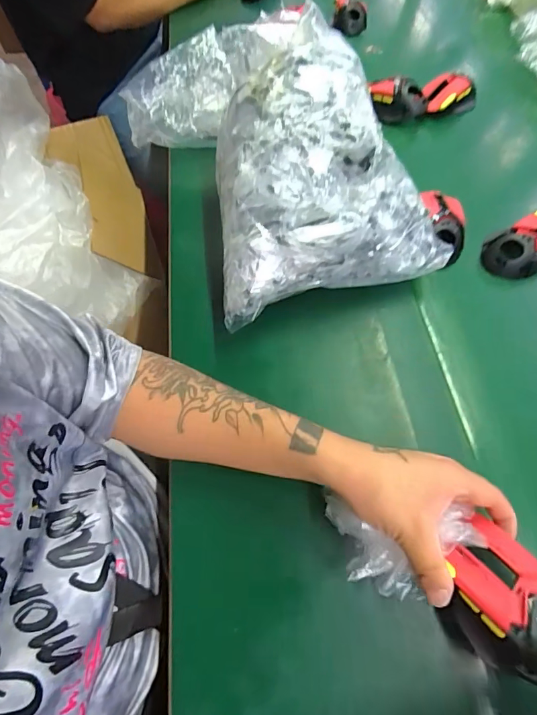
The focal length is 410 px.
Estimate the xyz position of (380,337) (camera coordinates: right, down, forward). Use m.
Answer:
(0.127, -0.024, 0.470)

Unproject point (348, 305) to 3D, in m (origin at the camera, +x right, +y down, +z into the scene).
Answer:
(0.094, -0.063, 0.489)

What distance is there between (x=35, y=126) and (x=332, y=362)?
2.671ft

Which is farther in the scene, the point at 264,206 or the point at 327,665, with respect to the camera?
the point at 264,206

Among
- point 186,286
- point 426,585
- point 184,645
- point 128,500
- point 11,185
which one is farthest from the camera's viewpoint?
point 11,185

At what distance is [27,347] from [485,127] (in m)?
1.228

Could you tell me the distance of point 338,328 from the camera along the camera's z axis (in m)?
0.485

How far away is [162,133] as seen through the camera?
0.640 m

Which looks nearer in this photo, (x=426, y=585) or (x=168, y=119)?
(x=426, y=585)

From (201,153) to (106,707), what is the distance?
27.28 inches

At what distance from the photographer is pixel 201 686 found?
0.345 meters

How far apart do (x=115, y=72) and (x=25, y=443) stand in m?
1.048

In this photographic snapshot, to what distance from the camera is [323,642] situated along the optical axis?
1.129 ft

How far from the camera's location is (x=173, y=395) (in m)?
0.375

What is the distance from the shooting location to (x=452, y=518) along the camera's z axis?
321mm

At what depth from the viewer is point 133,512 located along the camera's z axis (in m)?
0.421

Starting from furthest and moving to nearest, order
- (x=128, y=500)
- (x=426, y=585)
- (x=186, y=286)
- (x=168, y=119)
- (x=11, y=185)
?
1. (x=11, y=185)
2. (x=168, y=119)
3. (x=186, y=286)
4. (x=128, y=500)
5. (x=426, y=585)

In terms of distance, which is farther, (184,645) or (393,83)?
(393,83)

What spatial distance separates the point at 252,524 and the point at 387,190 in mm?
362

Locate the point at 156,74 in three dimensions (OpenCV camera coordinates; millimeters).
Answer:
(-163, -411, 576)

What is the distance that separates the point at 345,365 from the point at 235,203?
215 millimetres

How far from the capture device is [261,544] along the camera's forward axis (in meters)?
0.378

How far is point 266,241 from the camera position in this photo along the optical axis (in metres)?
0.424
